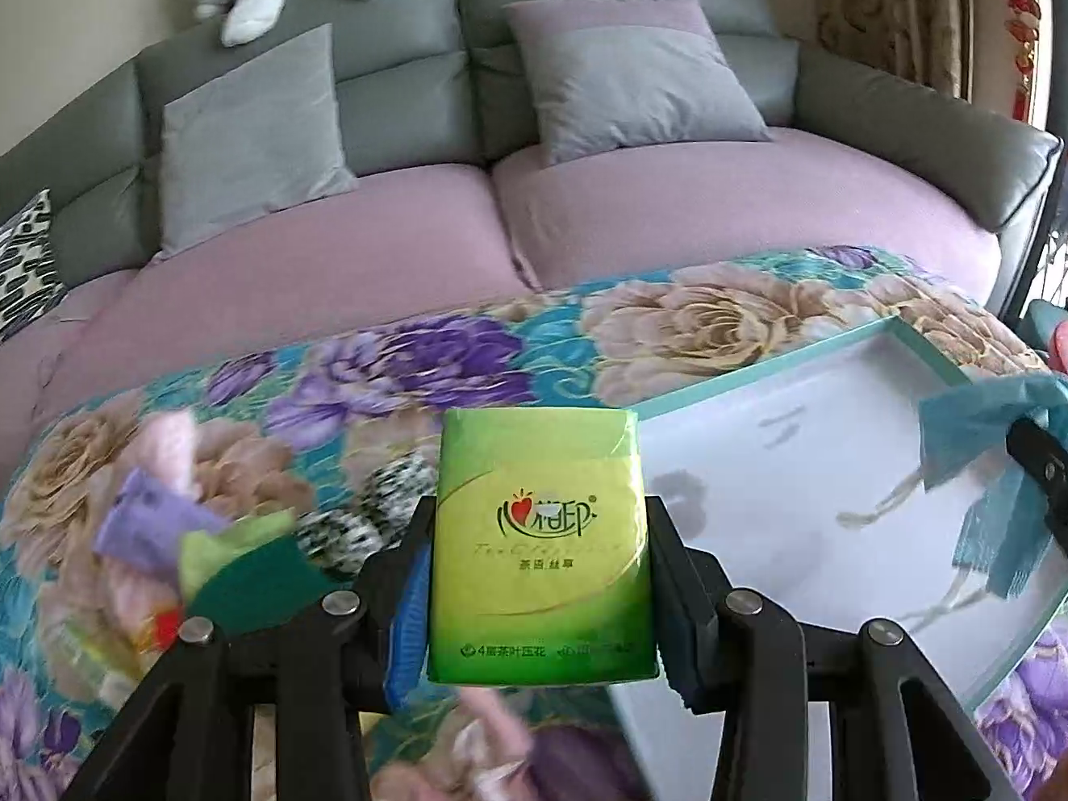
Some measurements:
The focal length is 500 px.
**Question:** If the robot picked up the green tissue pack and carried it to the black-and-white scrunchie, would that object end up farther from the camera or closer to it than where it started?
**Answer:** farther

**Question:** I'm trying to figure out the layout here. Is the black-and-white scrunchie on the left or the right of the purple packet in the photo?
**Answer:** right

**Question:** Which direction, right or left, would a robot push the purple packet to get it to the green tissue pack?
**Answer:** right

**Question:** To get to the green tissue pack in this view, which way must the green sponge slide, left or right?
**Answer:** right

